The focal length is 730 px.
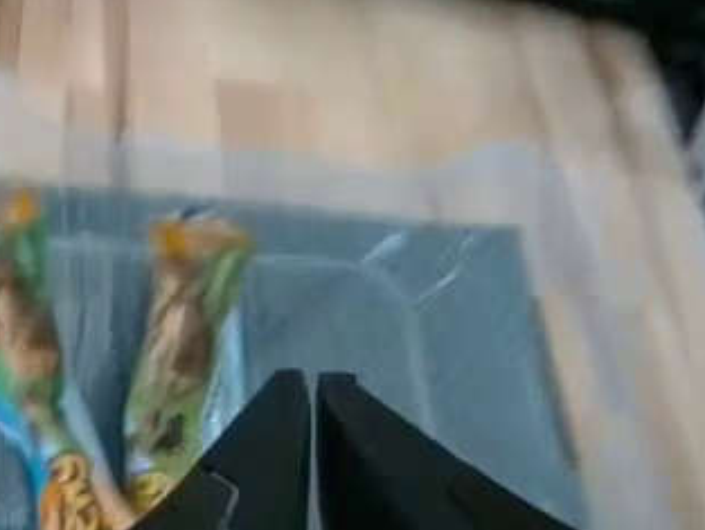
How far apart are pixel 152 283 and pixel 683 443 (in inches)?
9.50

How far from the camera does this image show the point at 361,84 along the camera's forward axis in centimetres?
32.6

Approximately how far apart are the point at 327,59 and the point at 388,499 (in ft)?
0.909

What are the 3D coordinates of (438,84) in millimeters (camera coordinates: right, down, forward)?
(38, -84, 351)

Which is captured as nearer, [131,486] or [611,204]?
[131,486]

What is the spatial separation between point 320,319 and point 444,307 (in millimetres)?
57

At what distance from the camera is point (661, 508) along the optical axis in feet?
1.033

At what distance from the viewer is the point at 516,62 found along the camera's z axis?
388 mm

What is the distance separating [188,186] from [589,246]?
7.66 inches

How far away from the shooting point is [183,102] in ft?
0.900

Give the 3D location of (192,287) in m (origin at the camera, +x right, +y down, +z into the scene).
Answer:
(-0.049, 0.007, 0.216)

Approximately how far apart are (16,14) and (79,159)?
0.203 feet

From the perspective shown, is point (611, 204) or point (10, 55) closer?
point (10, 55)

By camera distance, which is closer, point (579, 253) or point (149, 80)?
point (149, 80)

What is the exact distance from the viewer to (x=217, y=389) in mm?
224

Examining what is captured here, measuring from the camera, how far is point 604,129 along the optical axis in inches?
15.82

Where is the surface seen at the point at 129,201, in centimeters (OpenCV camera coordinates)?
(-7.8, -2.2, 24.7)

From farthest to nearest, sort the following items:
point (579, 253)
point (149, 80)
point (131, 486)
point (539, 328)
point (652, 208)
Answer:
point (652, 208), point (579, 253), point (539, 328), point (149, 80), point (131, 486)

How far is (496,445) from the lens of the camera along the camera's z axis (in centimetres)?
28.6

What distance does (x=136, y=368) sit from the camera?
0.207 m

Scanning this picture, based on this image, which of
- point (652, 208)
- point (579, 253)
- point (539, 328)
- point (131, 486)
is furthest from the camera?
point (652, 208)

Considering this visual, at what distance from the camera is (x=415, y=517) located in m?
0.065

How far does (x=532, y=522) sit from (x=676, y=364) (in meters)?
0.319
